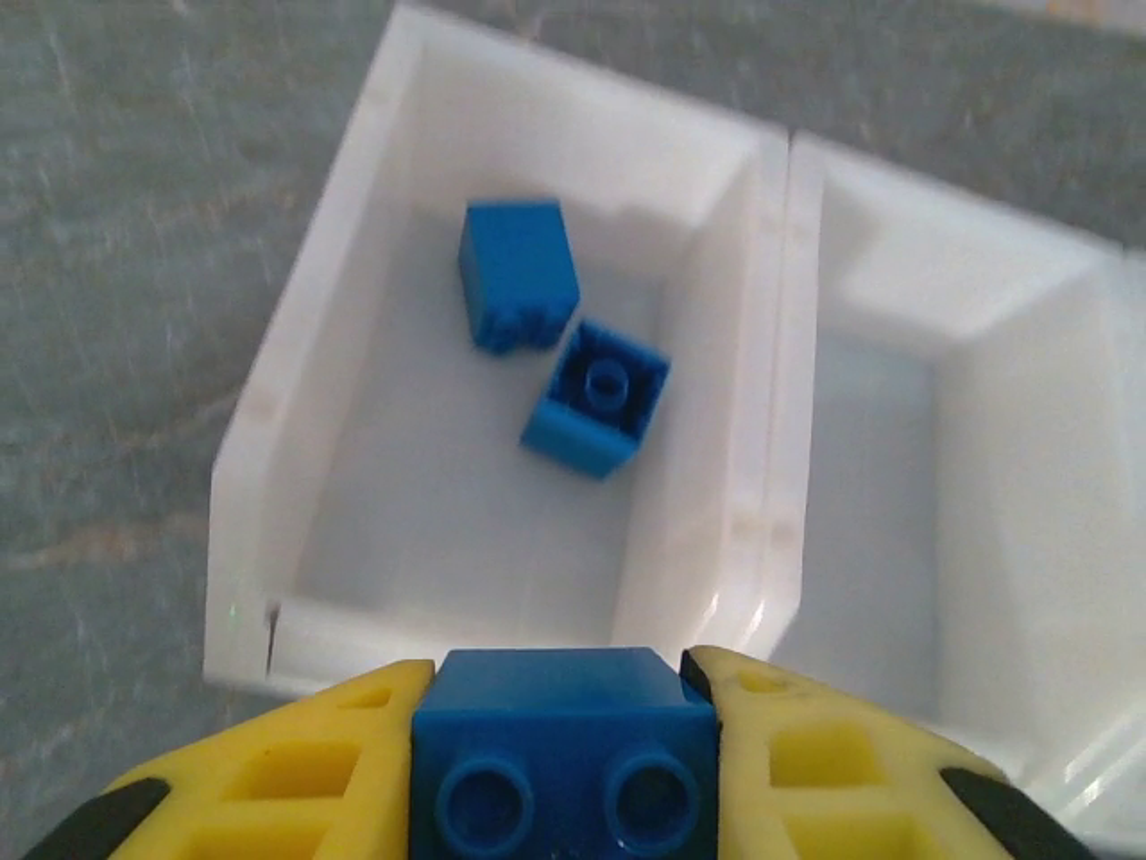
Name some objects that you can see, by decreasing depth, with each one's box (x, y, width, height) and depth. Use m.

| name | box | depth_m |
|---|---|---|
| white plastic bin | [777, 134, 369, 717] | 0.248 |
| white plastic bin | [204, 7, 611, 685] | 0.223 |

